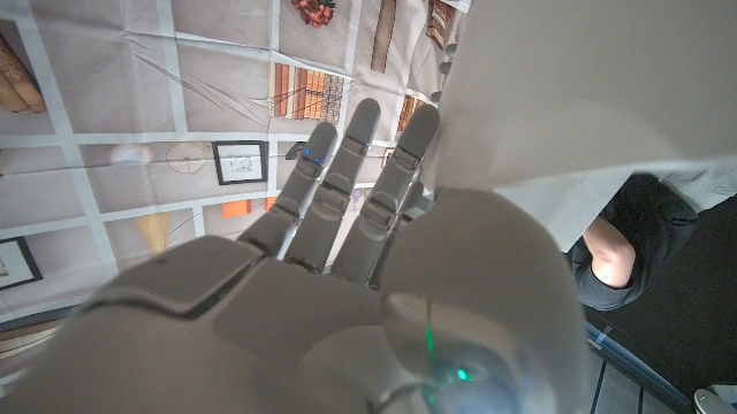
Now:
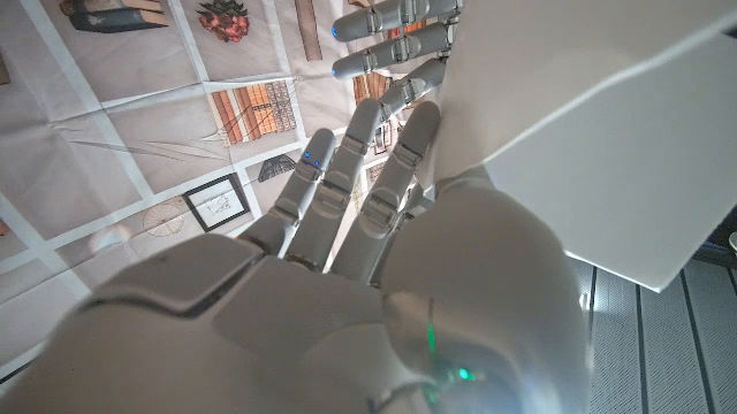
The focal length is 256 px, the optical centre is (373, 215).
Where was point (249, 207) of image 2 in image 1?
[267, 177]
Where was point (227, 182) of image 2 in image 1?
[257, 147]
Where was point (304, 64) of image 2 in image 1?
[366, 71]
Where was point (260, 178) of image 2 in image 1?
[288, 156]
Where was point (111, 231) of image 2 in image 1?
[135, 149]
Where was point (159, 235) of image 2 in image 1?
[177, 170]
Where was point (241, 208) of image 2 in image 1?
[259, 176]
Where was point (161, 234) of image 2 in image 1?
[179, 170]
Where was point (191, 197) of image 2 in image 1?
[220, 147]
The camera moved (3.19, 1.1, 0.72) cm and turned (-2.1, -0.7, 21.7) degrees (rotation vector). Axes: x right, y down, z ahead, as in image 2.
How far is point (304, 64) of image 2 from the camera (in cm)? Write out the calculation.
Same point in image 1: (366, 71)
Lens distortion: small, but non-square pixels can throw off triangulation
Depth ≈ 65.1 cm
